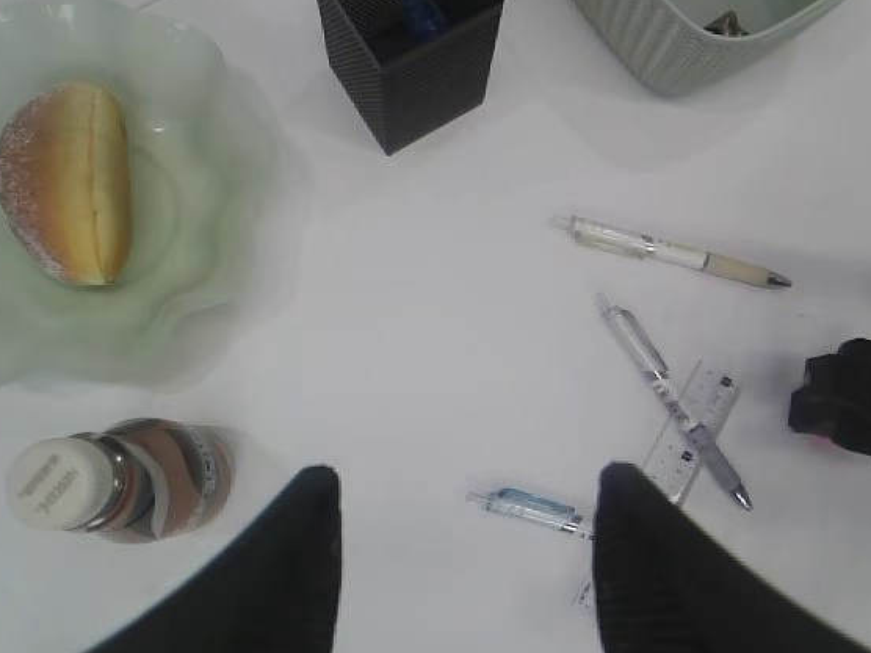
does the bottle seen at [148, 479] fall within 60 centimetres of gripper tips
Reply YES or NO.
Answer:
YES.
does the black pen holder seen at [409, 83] fall within 52 centimetres of gripper tips
Reply YES or NO.
Answer:
YES.
does the grey pen seen at [621, 320] fall within 20 centimetres of gripper tips
Reply YES or NO.
Answer:
NO.
